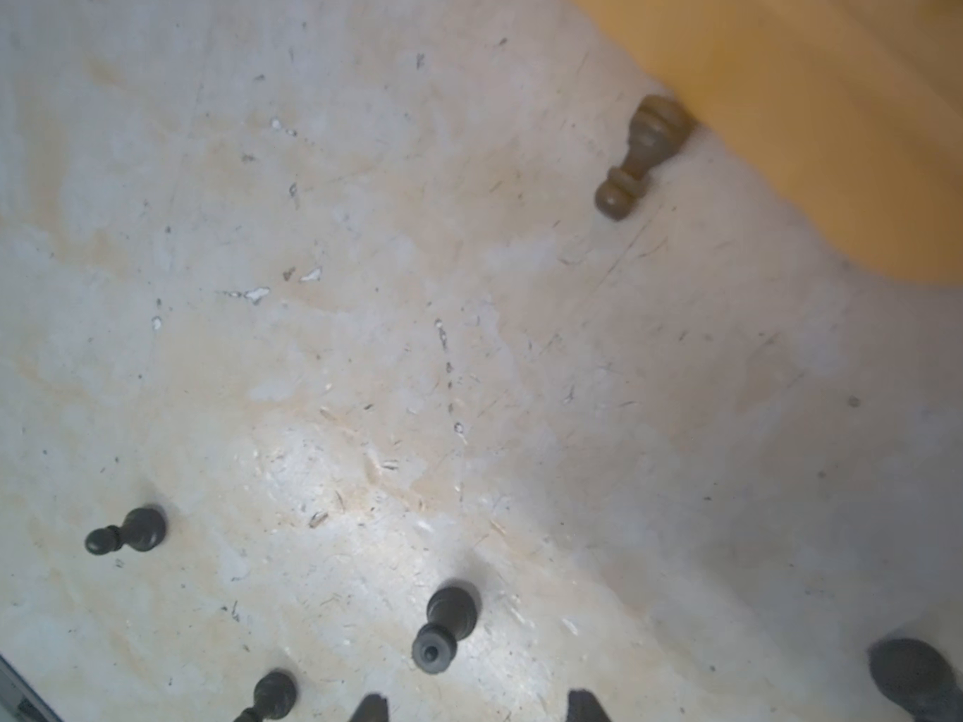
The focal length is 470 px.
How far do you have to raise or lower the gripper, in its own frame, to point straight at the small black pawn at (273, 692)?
Down 2.7 inches.
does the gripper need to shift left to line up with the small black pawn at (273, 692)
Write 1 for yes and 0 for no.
1
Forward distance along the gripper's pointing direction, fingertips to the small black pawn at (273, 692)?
2.0 inches.
